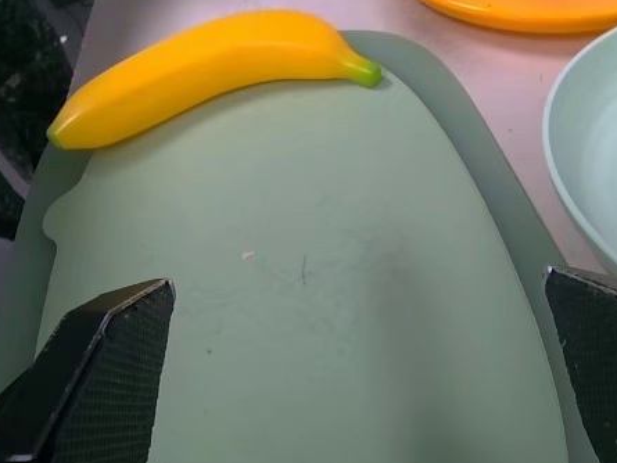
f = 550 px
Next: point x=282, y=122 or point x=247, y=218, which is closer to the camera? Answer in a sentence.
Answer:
Of point x=247, y=218 and point x=282, y=122, the one nearer the lens is point x=247, y=218.
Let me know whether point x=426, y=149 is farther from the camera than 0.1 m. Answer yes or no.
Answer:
yes
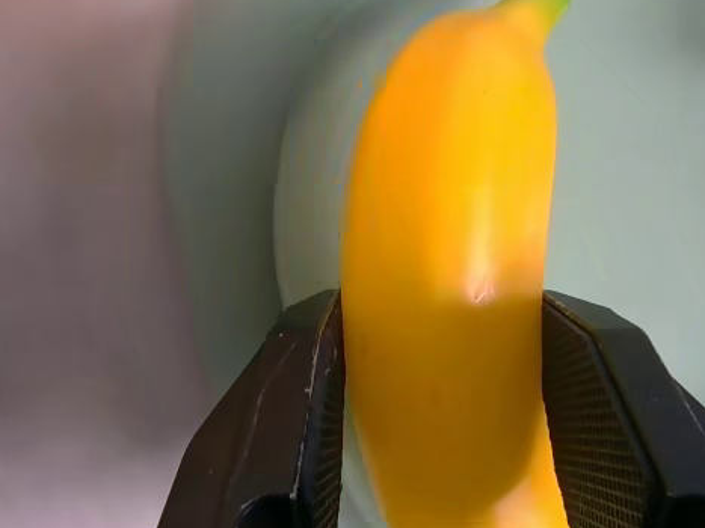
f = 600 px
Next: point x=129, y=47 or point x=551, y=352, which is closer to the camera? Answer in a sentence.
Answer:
Of point x=551, y=352 and point x=129, y=47, the one nearer the lens is point x=551, y=352.
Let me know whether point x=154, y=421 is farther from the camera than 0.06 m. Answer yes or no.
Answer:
yes
